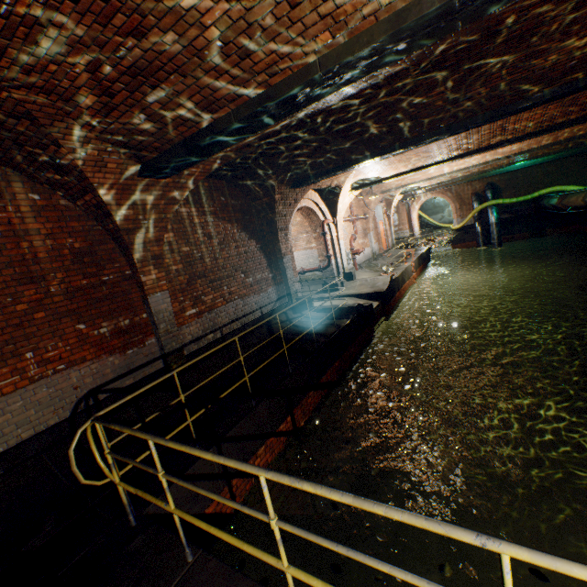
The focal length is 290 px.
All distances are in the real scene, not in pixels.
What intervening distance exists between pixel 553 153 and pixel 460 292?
12.6 metres

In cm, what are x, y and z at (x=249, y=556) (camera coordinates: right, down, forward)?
(-73, 429, 479)

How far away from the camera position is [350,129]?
6387 mm

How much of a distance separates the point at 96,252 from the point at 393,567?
6.05 m

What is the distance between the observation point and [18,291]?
443 cm

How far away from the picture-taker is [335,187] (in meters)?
12.3

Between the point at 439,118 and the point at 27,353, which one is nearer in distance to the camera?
the point at 27,353

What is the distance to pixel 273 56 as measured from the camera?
117 inches

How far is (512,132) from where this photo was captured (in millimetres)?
9531

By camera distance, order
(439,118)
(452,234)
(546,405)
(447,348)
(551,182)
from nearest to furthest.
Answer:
(439,118)
(546,405)
(447,348)
(551,182)
(452,234)

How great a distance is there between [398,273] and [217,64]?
43.6ft

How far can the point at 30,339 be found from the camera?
4.50 metres

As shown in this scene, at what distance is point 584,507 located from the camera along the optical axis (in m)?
7.23

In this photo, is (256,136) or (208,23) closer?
(208,23)

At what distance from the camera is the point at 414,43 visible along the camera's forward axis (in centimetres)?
293

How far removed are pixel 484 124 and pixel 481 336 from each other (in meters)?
14.7

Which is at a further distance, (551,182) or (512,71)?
(551,182)

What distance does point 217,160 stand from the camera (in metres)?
5.97

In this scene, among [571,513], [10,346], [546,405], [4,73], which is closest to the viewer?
[4,73]

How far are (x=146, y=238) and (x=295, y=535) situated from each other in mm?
6618

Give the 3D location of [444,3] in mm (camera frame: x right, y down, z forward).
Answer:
(1259, -2422, 2449)

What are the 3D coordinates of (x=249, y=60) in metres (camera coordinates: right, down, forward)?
(-0.45, -2.39, 3.00)

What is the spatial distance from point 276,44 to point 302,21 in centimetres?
32
